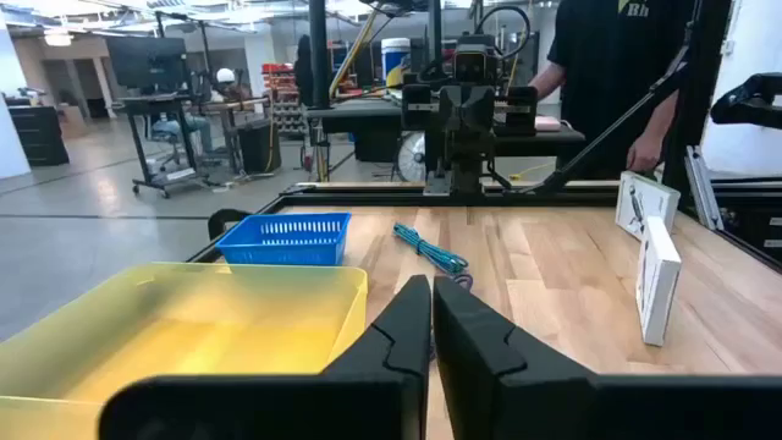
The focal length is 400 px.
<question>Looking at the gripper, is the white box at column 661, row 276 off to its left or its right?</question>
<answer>Easy: right.</answer>
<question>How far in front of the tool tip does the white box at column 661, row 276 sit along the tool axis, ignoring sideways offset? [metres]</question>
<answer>Around 0.200 m forward.</answer>
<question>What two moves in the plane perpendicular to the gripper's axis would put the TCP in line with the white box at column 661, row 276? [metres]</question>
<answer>The gripper should go 0.215 m right and 0.099 m down.</answer>
